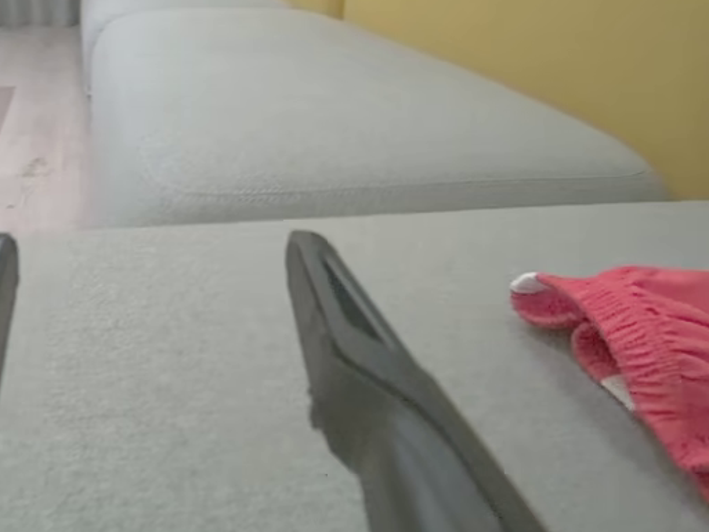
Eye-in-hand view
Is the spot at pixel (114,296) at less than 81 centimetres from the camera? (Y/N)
Y

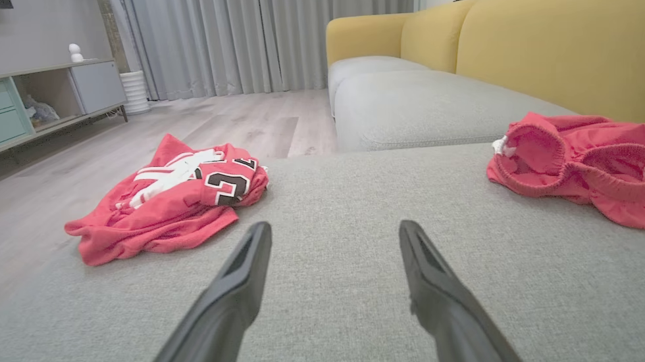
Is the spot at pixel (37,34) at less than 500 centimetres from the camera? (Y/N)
Y

